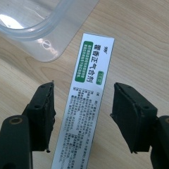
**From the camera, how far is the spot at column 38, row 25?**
~4.9 inches

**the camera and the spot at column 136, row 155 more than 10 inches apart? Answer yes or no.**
no

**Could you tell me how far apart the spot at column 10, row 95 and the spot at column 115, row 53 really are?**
~6.5 inches

